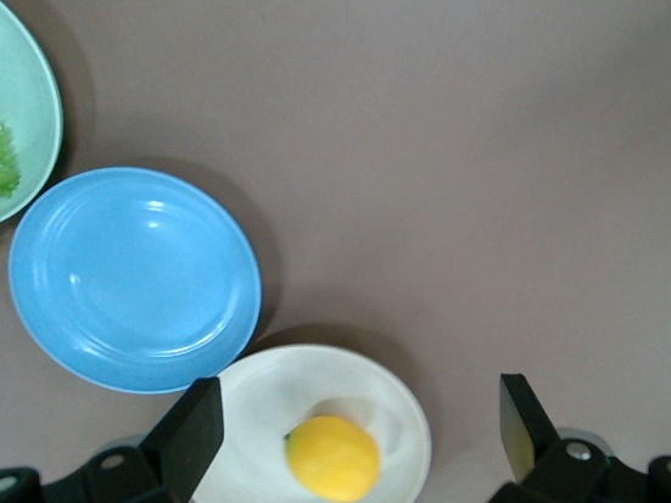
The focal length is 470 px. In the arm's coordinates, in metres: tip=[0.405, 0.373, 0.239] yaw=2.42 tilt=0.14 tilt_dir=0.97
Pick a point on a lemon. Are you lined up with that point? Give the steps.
Lemon: pixel (331, 453)
Where the gripper would land: (371, 212)
Gap right in the picture ~ -0.037 m
Gap up in the picture ~ -0.187 m
Picture right, in the arm's axes = (cos(yaw), sin(yaw)) = (cos(2.42), sin(2.42)) = (-0.751, 0.661)
Picture up, in the arm's axes = (-sin(yaw), cos(yaw)) = (-0.661, -0.751)
Move = gap right * picture right + gap up * picture up = -0.037 * (-0.751, 0.661) + (-0.187) * (-0.661, -0.751) = (0.151, 0.116) m
Target = tip + move = (0.405, 0.373) + (0.151, 0.116) = (0.556, 0.489) m
Distance to move = sqrt(0.151**2 + 0.116**2) = 0.190 m
Lined up (within 0.02 m)? 0.190 >= 0.02, so no
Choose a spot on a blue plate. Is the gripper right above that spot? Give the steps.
Blue plate: pixel (134, 272)
Where the gripper would land: (371, 212)
Gap right in the picture ~ -0.201 m
Gap up in the picture ~ -0.045 m
Picture right, in the arm's axes = (cos(yaw), sin(yaw)) = (cos(2.42), sin(2.42)) = (-0.751, 0.661)
Picture up, in the arm's axes = (-sin(yaw), cos(yaw)) = (-0.661, -0.751)
Move = gap right * picture right + gap up * picture up = -0.201 * (-0.751, 0.661) + (-0.045) * (-0.661, -0.751) = (0.181, -0.099) m
Target = tip + move = (0.405, 0.373) + (0.181, -0.099) = (0.586, 0.274) m
Distance to move = sqrt(0.181**2 + (-0.099)**2) = 0.206 m
Lined up (within 0.02 m)? 0.206 >= 0.02, so no
